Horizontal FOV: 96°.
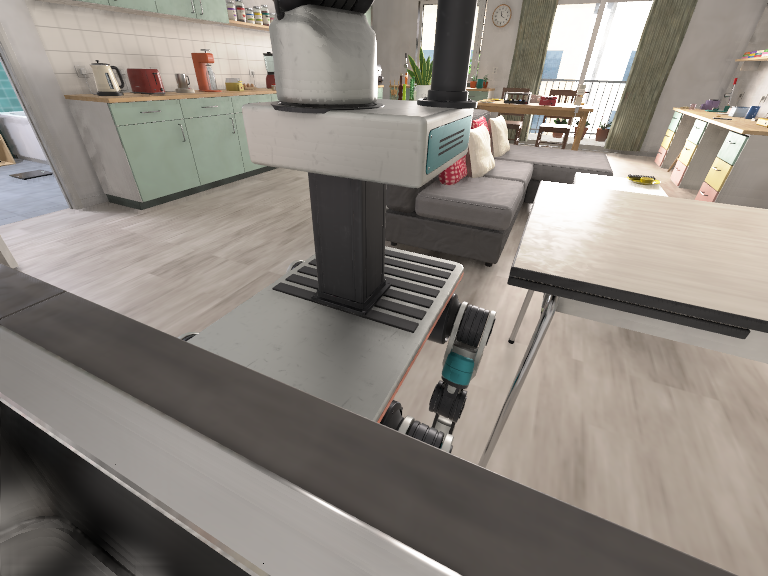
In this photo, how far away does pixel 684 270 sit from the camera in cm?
72.3

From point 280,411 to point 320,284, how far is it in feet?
1.50

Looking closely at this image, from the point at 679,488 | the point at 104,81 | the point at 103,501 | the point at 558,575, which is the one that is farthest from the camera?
the point at 104,81

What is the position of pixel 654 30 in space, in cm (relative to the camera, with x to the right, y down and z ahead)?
(385.4, -366.9, 495.2)

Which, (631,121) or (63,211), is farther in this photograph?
(631,121)

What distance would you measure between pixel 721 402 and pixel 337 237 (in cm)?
172.9

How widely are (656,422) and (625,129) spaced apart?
601.8 cm

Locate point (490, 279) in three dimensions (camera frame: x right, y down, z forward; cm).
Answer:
(67.0, -5.4, 218.8)

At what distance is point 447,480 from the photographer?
189mm

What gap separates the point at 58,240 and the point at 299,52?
3.11 meters

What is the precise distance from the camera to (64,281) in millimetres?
2059

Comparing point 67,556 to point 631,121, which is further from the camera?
point 631,121

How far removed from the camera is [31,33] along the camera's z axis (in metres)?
2.56

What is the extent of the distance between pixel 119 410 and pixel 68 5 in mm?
4074

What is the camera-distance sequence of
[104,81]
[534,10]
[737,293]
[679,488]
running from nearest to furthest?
[737,293], [679,488], [104,81], [534,10]

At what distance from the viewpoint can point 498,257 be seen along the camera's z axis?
2224 mm

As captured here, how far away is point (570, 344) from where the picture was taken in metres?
1.68

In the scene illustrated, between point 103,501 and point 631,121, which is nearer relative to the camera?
point 103,501

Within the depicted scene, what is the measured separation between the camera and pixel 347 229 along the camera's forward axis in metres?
0.58

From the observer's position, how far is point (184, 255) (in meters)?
2.38

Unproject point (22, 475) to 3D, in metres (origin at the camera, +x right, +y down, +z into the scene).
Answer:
(-0.307, 0.159, 0.295)

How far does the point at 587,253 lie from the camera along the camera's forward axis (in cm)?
78.2

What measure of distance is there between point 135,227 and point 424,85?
2660 mm
